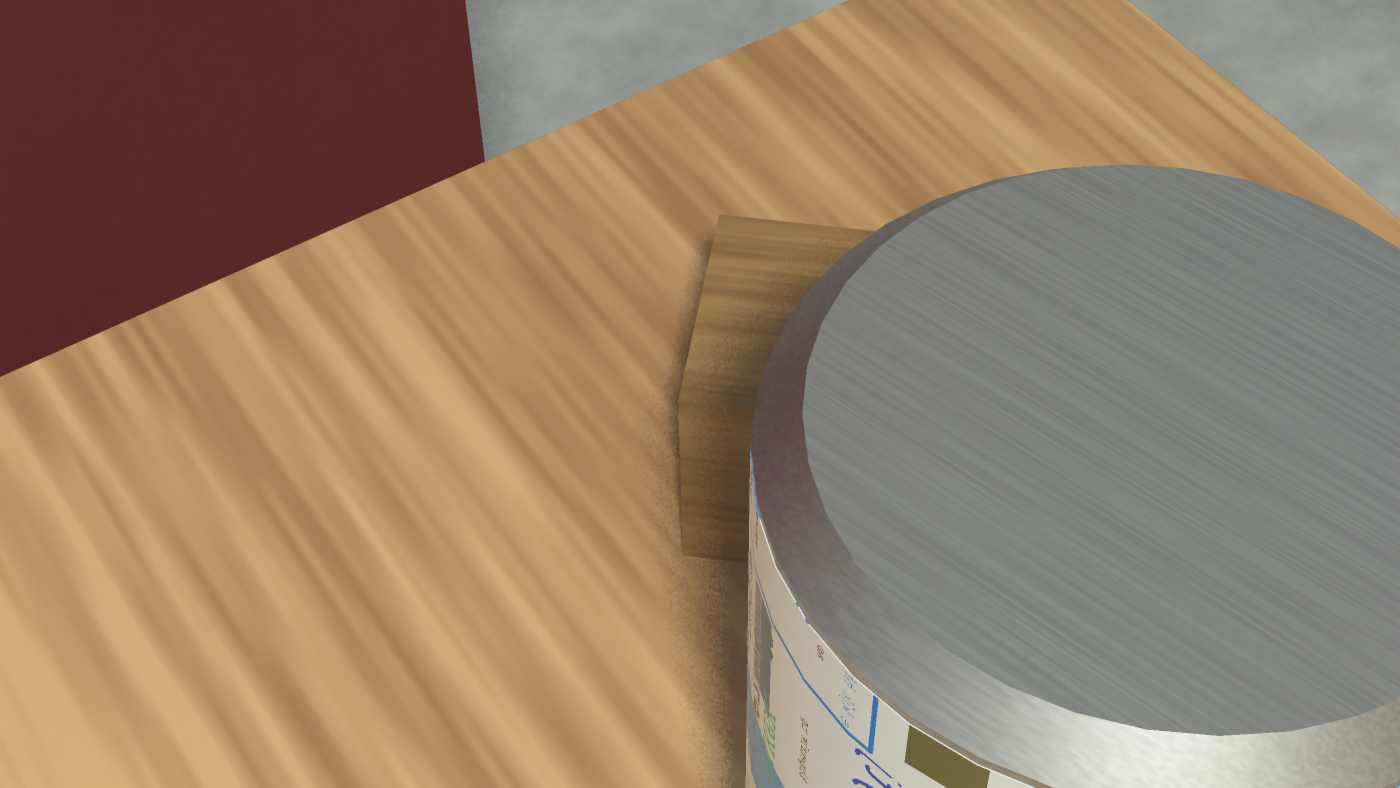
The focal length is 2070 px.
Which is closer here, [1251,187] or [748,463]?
[1251,187]

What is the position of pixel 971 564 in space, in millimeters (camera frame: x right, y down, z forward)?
(20, 13, 155)

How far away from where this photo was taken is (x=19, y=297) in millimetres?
706

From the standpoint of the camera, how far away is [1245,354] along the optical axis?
16.9 cm

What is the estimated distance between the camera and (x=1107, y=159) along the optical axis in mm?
359

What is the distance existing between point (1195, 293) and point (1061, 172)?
0.02 metres

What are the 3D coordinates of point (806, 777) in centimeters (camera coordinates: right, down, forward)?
(0.9, 3.2, 17.4)

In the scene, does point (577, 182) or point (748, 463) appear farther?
point (577, 182)

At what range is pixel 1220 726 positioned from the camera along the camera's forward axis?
0.15m

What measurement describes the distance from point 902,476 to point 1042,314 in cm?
2.1

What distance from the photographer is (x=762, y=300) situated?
0.952 feet

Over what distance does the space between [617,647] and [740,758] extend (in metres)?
0.03

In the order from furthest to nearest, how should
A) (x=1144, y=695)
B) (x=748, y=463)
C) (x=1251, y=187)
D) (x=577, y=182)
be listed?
(x=577, y=182)
(x=748, y=463)
(x=1251, y=187)
(x=1144, y=695)

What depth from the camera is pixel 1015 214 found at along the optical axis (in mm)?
179

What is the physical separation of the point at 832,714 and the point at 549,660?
0.14m

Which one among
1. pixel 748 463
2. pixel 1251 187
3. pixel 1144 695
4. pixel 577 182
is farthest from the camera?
pixel 577 182

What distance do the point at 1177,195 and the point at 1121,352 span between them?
2.0 cm

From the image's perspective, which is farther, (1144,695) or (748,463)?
(748,463)

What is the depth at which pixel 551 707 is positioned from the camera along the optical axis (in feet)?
0.95

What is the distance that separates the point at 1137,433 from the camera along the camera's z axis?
0.16 m

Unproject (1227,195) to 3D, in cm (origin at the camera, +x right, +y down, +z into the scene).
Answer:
(4.6, -1.7, 18.0)

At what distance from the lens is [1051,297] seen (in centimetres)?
17.3
